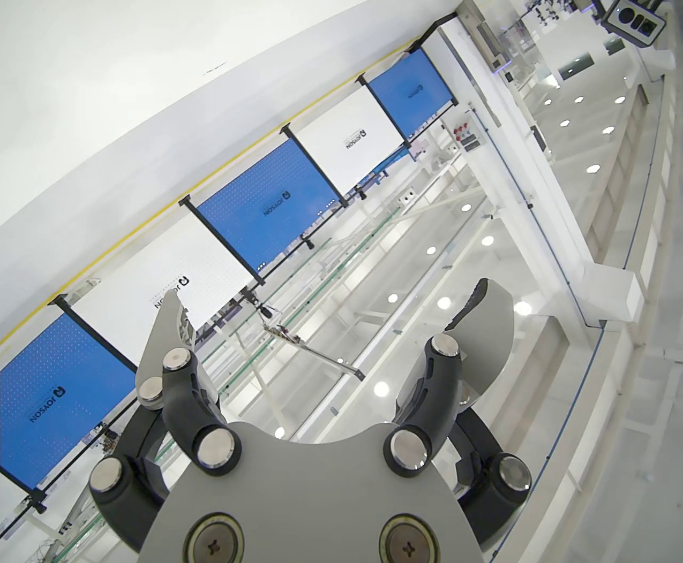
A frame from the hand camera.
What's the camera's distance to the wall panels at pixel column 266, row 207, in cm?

Depth: 238.9 cm.

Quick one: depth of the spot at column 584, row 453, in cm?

Somewhere near 271.2 cm.

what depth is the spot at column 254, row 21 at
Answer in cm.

Roughly 27.1 cm.

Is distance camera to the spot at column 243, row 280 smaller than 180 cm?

No.

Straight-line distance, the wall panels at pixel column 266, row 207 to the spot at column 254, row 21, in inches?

About 88.5 in apart.

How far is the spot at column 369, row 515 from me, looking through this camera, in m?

Roughly 0.048 m from the viewpoint.

